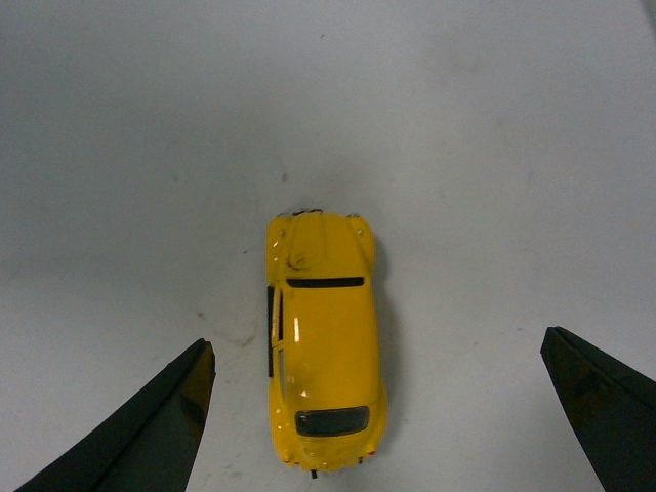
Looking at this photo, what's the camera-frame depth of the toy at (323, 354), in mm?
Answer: Approximately 142 millimetres
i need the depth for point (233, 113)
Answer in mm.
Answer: Approximately 213 millimetres
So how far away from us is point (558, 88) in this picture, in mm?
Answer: Approximately 259 millimetres
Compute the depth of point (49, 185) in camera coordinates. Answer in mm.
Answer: Approximately 188 millimetres
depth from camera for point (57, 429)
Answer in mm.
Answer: Approximately 161 millimetres
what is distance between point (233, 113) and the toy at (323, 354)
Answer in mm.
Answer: Approximately 138 millimetres
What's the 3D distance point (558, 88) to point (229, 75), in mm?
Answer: Approximately 205 millimetres
